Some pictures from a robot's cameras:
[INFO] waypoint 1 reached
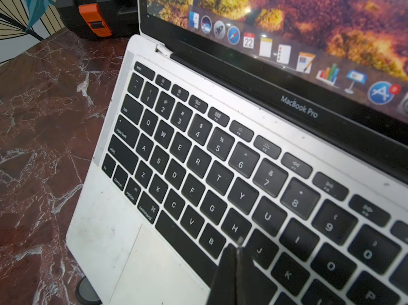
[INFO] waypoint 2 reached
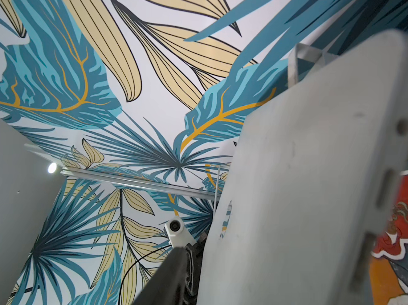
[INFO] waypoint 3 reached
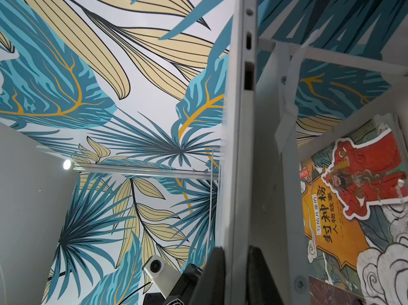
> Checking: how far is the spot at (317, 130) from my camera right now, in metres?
~0.473 m
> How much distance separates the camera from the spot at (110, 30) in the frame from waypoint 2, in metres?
~0.277 m
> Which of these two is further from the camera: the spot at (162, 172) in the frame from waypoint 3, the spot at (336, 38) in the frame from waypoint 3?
The spot at (162, 172) in the frame from waypoint 3
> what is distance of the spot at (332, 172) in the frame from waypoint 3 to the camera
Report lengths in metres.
~0.269 m
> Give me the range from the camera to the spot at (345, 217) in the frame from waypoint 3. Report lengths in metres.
~0.244 m
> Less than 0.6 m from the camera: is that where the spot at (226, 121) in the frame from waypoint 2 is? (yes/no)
Yes
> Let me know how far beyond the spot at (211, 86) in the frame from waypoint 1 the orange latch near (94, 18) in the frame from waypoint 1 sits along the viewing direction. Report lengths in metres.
~0.265 m
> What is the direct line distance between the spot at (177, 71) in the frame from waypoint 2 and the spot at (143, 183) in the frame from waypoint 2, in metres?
~0.773 m
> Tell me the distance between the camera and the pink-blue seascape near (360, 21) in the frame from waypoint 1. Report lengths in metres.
~0.076 m
